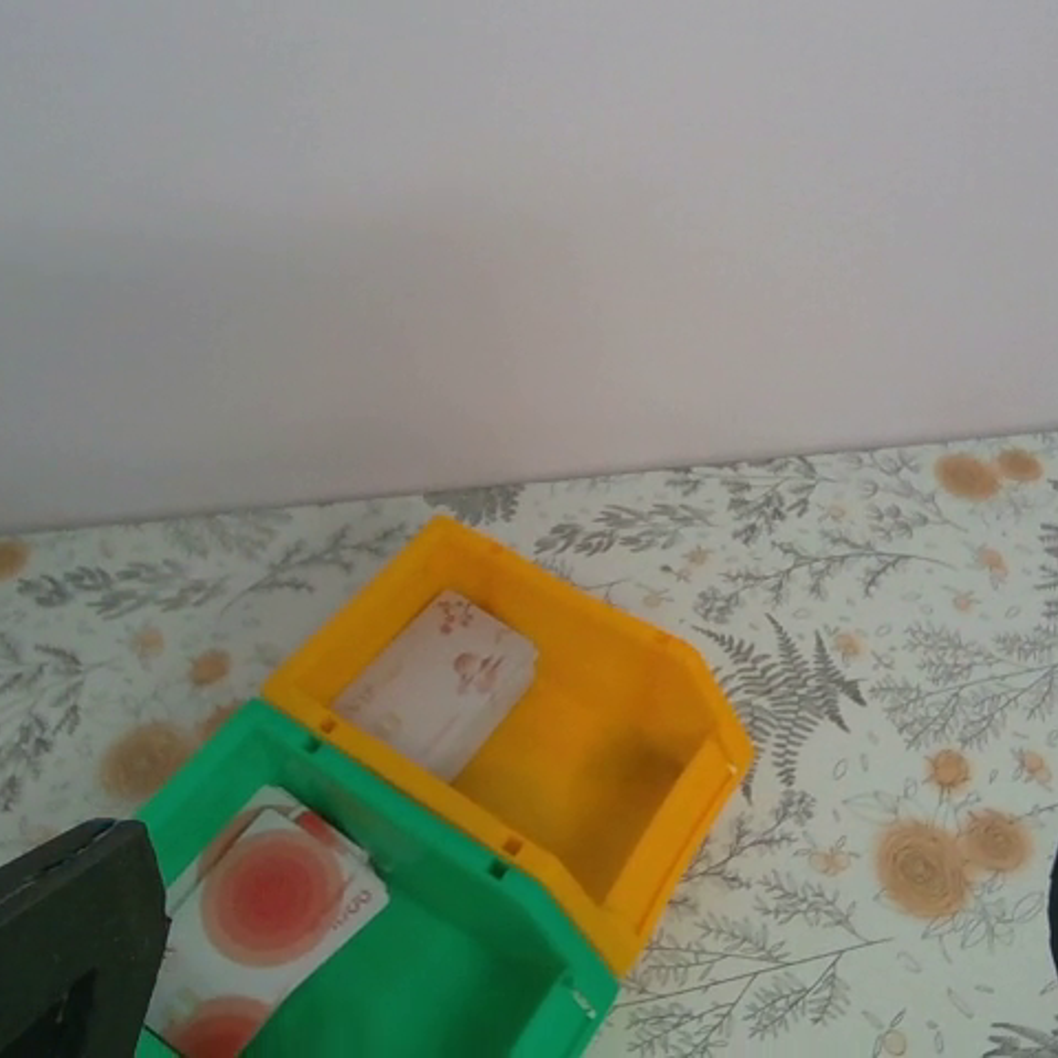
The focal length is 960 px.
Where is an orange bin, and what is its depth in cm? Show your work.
Position in the image: (596, 783)
Edge pixels: (368, 586), (697, 845)
Apparent size = sqrt((697 - 368)^2 + (845 - 586)^2) = 419 px
Physical size: about 18.2 cm
Distance from the camera = focal length * physical size / apparent size = 960 * 18.2 / 419 = 41.7 cm
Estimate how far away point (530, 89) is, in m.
0.393
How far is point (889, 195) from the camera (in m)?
0.468
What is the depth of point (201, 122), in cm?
37.8
